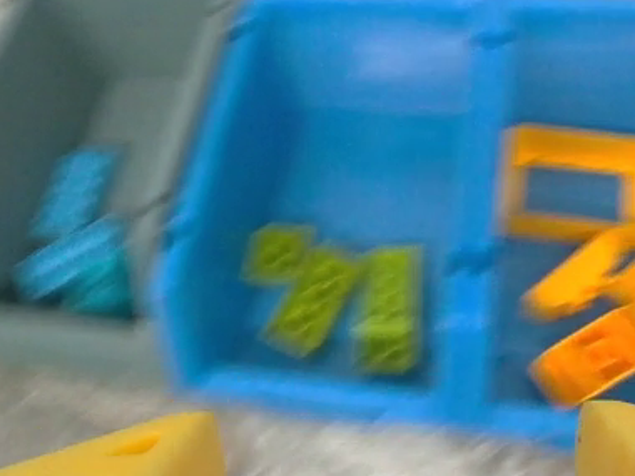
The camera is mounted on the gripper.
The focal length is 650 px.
The camera sees the grey-blue bin near (x=106, y=72) at a depth of 52.0 centimeters.
From where the picture was taken, point (x=223, y=321) is about 39.0 centimeters away.
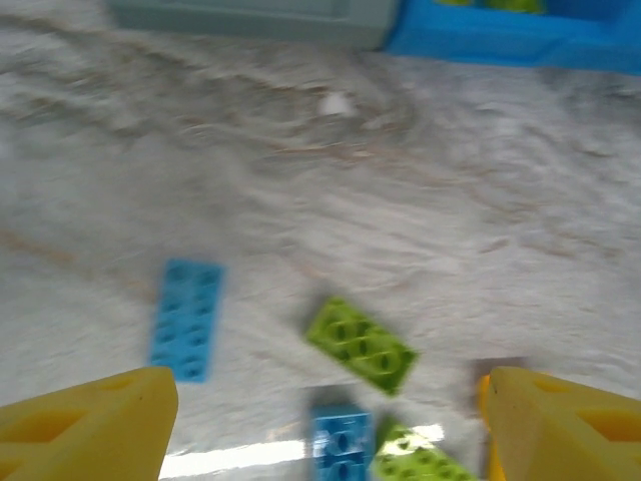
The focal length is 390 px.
The camera sees the blue brick near (x=187, y=319) at a depth of 20.7 centimeters.
From where the picture was taken, the green brick near (x=361, y=344) is about 22.9 centimeters away.
